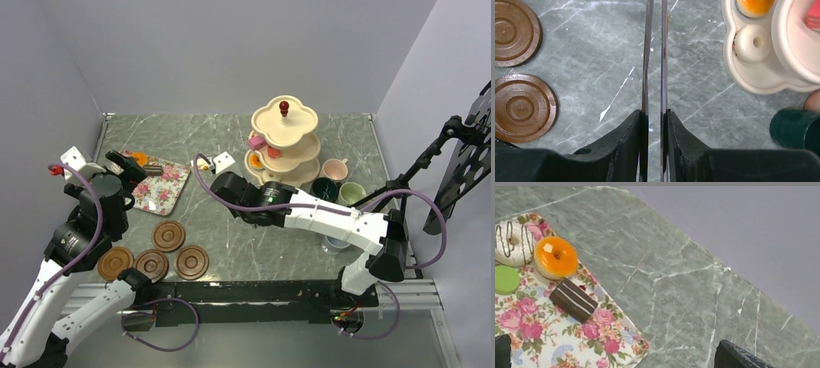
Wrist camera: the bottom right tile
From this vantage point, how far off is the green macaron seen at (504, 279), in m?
The camera is 0.499 meters from the green macaron seen at (504, 279).
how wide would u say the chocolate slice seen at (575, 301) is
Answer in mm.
Best guess: 40 millimeters.
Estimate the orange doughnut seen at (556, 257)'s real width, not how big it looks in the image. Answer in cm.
Best guess: 6.5 centimeters.
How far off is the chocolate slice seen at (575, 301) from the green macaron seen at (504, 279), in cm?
Somewhere around 10.5 centimeters.
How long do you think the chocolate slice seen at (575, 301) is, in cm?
close to 6.6 centimeters
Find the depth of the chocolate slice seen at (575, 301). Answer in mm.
Roughly 514 millimeters.
